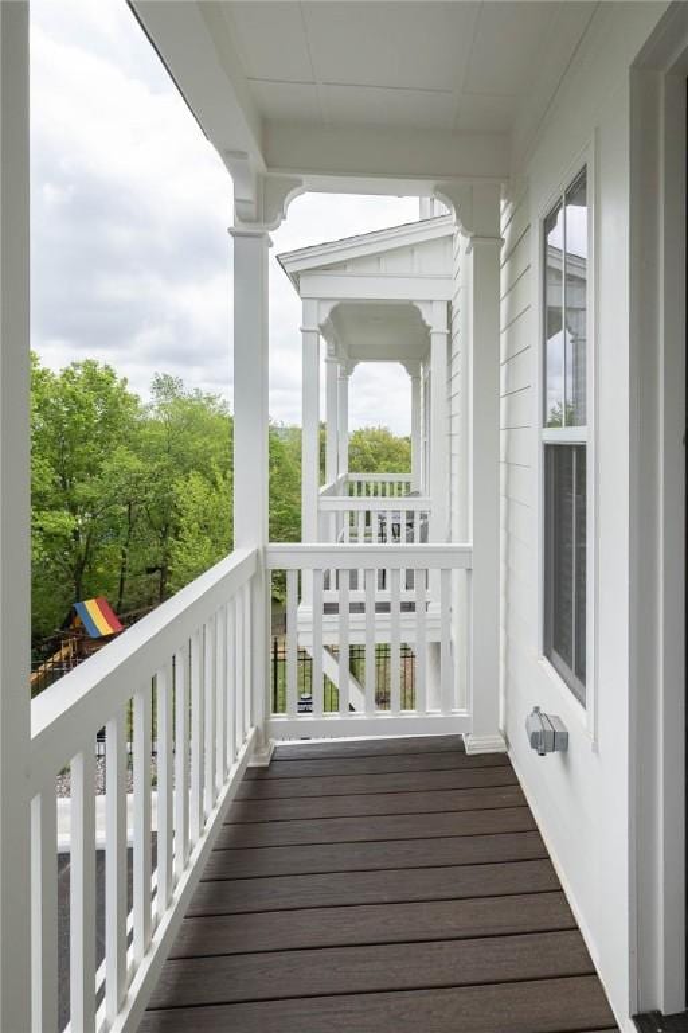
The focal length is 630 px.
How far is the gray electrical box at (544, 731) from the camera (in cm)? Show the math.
Edge pixels: (539, 707), (539, 756)
True size ≈ 15.6 cm
Apparent size = 756 − 707 = 49 px
Distance from the camera = focal length × true size ÷ apparent size = 630 × 15.6 ÷ 49 = 200.6 cm
